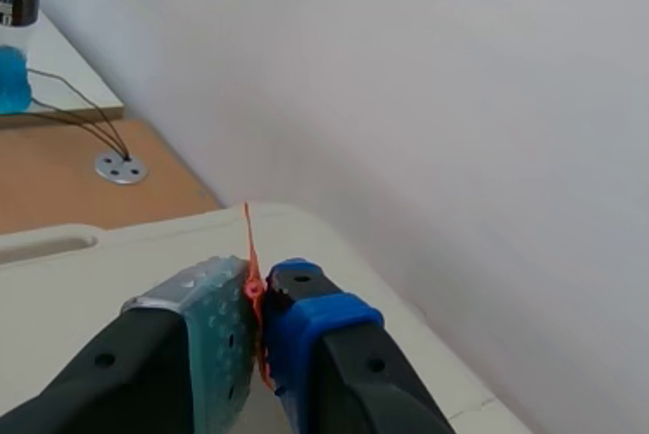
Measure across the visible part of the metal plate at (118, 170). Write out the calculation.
Physical span ≈ 7.5 cm
Edges: (95, 162), (147, 175)
Span in pixels = √((147 − 95)² + (175 − 162)²) = 54 px
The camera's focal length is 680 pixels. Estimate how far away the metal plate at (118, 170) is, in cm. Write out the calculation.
Distance = focal length × physical span / span in pixels = 680 × 7.5 / 54 = 94.4 cm
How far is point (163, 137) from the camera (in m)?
1.075
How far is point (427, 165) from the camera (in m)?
0.718
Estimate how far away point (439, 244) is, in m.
0.730
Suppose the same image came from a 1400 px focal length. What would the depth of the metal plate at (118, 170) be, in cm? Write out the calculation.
Distance = focal length × physical span / span in pixels = 1400 × 7.5 / 54 = 194.4 cm
